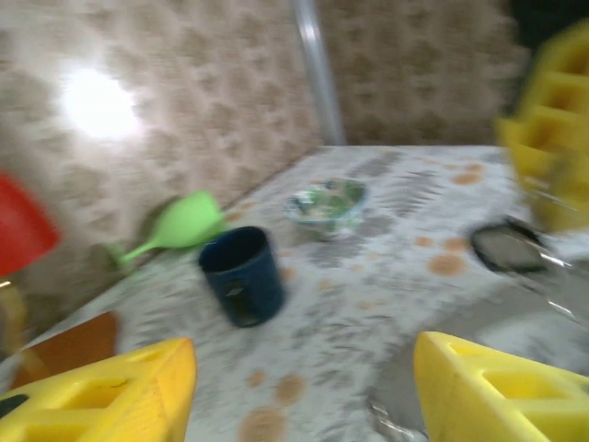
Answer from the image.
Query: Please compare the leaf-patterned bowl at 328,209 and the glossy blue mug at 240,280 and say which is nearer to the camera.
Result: the glossy blue mug
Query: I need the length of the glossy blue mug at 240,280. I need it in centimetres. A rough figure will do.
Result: 11 centimeters
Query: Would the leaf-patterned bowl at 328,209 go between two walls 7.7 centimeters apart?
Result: nope
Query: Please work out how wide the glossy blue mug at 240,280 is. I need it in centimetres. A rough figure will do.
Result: 7 centimeters
